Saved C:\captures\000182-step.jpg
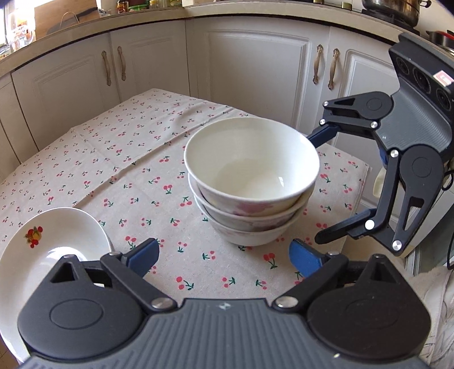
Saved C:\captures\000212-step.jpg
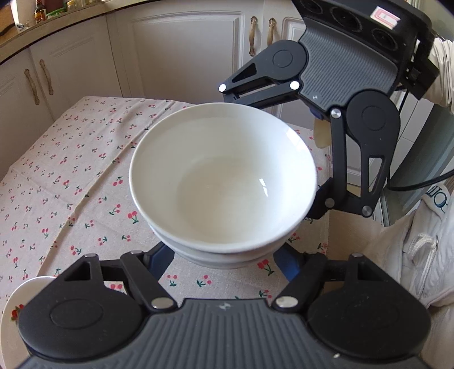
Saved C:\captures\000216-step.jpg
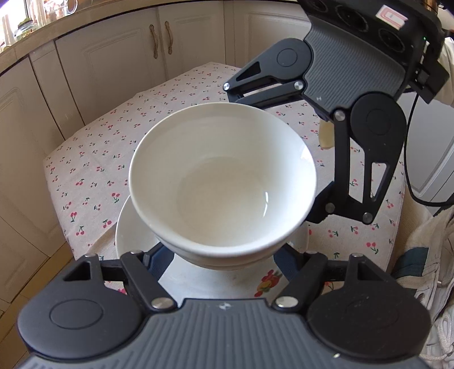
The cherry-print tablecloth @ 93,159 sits thirty-two centimetres from the camera.
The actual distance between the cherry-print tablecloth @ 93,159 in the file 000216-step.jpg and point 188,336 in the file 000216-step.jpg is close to thirty-seven centimetres.
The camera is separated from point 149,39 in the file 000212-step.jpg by sixty-two centimetres.
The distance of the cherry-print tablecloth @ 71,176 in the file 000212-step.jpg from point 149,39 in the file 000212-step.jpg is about sixty-six centimetres.
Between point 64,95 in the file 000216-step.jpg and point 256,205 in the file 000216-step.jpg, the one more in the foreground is point 256,205 in the file 000216-step.jpg.
